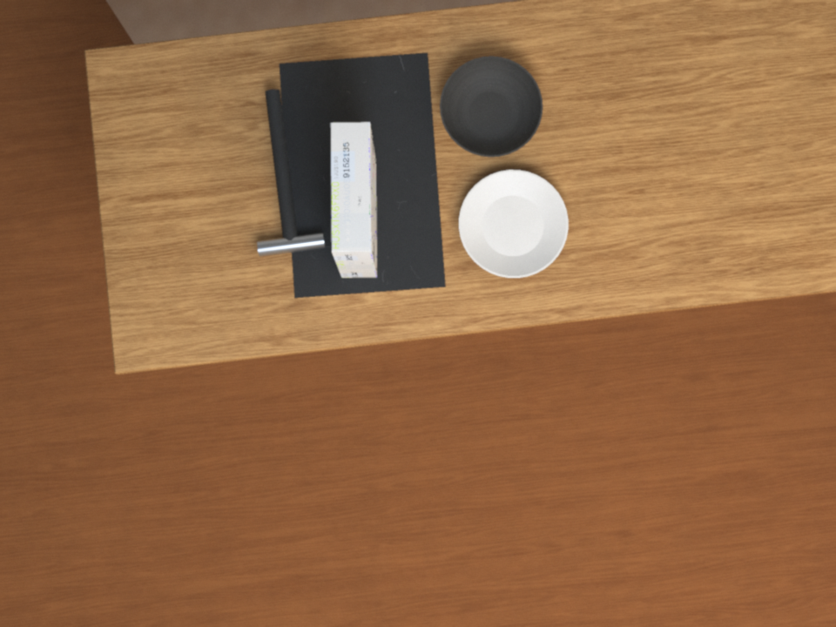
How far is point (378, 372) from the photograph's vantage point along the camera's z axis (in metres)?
3.490

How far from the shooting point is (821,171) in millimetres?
2688

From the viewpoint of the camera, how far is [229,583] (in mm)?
3441

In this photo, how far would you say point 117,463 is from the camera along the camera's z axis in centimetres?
347.1

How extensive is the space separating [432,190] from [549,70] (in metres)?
0.286

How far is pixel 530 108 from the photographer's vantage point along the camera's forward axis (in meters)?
2.683

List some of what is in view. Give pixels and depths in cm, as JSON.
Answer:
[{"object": "plate", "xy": [513, 224], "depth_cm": 267.7}, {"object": "box", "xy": [353, 199], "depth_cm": 238.9}]

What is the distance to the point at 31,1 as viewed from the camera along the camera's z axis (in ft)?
11.765

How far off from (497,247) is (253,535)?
1090 millimetres

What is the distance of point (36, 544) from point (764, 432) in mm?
1590

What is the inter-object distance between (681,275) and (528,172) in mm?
307

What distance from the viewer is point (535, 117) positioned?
2668 millimetres

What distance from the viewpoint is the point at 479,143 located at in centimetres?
268.5

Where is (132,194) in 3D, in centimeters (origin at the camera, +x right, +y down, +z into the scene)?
(-47.9, -19.9, 269.0)

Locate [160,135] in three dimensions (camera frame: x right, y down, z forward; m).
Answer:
(-0.434, -0.300, 2.701)

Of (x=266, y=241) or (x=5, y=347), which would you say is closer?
(x=266, y=241)

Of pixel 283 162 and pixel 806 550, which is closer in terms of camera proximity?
pixel 283 162

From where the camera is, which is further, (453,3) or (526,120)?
(453,3)
